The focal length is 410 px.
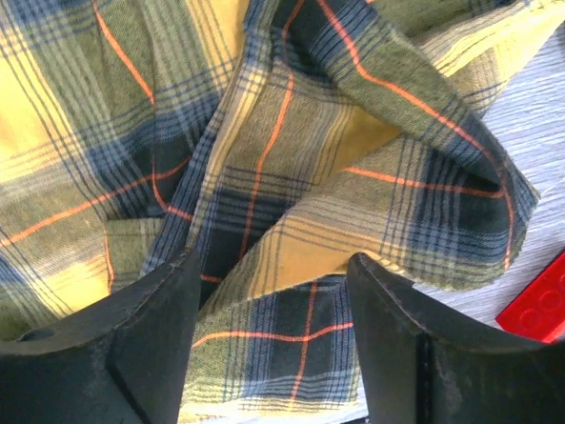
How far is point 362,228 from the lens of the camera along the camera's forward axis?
159mm

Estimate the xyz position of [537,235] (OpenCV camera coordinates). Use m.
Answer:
(0.150, 0.014, 0.240)

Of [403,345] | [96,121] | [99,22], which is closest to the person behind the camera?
[403,345]

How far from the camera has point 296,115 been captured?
0.542ft

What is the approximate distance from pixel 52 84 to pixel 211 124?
6.6cm

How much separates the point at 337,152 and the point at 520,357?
5.58 inches

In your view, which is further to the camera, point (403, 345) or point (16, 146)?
point (16, 146)

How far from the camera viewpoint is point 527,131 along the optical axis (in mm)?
212

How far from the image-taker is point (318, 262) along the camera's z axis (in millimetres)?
159

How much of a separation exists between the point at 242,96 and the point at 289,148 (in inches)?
1.14

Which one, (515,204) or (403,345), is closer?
(403,345)

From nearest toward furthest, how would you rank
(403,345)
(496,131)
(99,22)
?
(403,345) → (99,22) → (496,131)

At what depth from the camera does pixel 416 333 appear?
0.076m

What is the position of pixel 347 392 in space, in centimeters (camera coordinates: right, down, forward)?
(3.0, 8.4, 19.2)

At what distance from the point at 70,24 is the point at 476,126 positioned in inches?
6.29

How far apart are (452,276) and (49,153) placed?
0.557 feet

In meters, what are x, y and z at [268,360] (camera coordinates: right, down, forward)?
(-0.006, 0.065, 0.179)

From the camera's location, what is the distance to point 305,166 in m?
0.179

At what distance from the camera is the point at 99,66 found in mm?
166

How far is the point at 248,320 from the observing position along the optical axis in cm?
17.5

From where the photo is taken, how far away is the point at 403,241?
0.513 ft

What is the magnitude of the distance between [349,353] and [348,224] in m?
0.065

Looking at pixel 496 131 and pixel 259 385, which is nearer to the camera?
pixel 259 385
